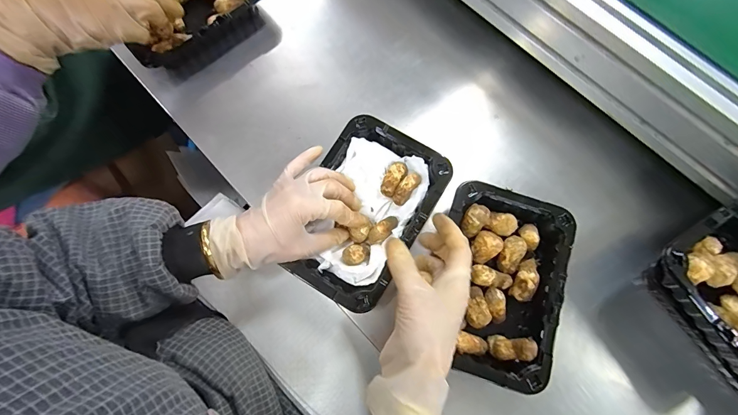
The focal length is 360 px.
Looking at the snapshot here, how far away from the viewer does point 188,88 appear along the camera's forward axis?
46.9cm

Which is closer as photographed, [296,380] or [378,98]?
[296,380]

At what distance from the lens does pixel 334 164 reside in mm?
397

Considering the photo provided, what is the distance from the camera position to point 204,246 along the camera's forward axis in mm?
344

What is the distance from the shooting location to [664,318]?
401 millimetres

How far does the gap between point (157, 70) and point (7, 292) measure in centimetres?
32.1

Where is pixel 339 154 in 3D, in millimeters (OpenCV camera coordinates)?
(-32, -58, 398)

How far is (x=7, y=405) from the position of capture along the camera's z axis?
0.566 feet

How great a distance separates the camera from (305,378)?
39.1cm

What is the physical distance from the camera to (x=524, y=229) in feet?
1.302

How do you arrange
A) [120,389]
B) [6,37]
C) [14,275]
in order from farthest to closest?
1. [6,37]
2. [14,275]
3. [120,389]

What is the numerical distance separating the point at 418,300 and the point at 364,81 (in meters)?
0.311

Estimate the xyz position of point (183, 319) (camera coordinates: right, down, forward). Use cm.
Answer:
(-18.9, 11.5, 36.6)

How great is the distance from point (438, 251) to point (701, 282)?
0.256 m

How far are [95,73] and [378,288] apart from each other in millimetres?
473

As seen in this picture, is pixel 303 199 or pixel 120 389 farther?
pixel 303 199

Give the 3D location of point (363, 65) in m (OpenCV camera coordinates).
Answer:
(-0.007, -0.186, 0.482)

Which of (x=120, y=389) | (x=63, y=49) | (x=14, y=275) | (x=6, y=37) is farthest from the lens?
(x=63, y=49)

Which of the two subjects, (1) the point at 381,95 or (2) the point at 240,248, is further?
(1) the point at 381,95

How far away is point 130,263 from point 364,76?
0.338 m

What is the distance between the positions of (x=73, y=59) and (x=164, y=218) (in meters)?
0.274

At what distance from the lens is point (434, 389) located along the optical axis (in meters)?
0.255

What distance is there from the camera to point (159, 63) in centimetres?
44.1
